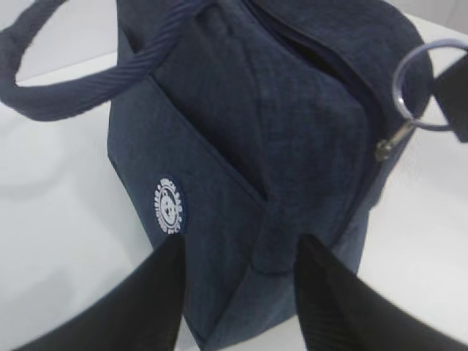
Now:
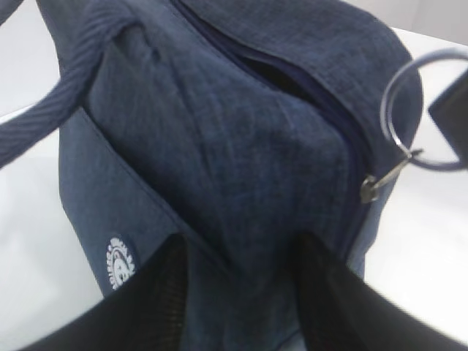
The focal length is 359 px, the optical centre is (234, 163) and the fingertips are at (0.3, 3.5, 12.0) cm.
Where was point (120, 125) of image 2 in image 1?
[179, 85]
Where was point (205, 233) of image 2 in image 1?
[245, 174]
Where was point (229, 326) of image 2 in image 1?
[258, 245]
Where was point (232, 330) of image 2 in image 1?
[259, 248]
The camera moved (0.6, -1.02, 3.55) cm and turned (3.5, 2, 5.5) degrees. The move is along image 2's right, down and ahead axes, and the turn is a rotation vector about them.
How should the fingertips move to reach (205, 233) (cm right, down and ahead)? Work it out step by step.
Same point in image 1: (245, 174)
Lens distortion: small
With the camera's turn undone = (245, 174) rotated by (-3.5, -2, -5.5) degrees = (235, 195)
Shift in y = 195 − 233 = -38 px
Pixels from centre = 195 − 163 = 32 px
Depth = (focal length × move down − pixels from centre × move ahead) / shift = (359 × (-1.02) − 32 × 3.55) / (-38) = (-366.18 − 113.6) / (-38) = -479.78 / (-38) = 12.6 cm
Right of the camera = (x − centre x) × depth / focal length = (205 − 234) × 12.6 / 359 = -1.0 cm
Down from the camera = (y − centre y) × depth / focal length = (233 − 163) × 12.6 / 359 = 2.5 cm
Offset = (right, down, depth) − fingertips = (-1.0, 2.5, 12.6) − (0.3, 3.5, 12.0) = (-1.3, -1.0, 0.6) cm
Between the fingers? maybe
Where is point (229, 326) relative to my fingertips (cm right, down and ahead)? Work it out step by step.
Same point in image 1: (258, 245)
Lens distortion: small
With the camera's turn undone = (258, 245) rotated by (-3.5, -2, -5.5) degrees = (255, 266)
Shift in y = 266 − 326 = -60 px
Pixels from centre = 266 − 163 = 103 px
Depth = (focal length × move down − pixels from centre × move ahead) / shift = (359 × (-1.02) − 103 × 3.55) / (-60) = (-366.18 − 365.65) / (-60) = -731.83 / (-60) = 12.2 cm
Right of the camera = (x − centre x) × depth / focal length = (229 − 234) × 12.2 / 359 = -0.2 cm
Down from the camera = (y − centre y) × depth / focal length = (326 − 163) × 12.2 / 359 = 5.5 cm
Offset = (right, down, depth) − fingertips = (-0.2, 5.5, 12.2) − (0.3, 3.5, 12.0) = (-0.5, 2.0, 0.2) cm
Between the fingers? no
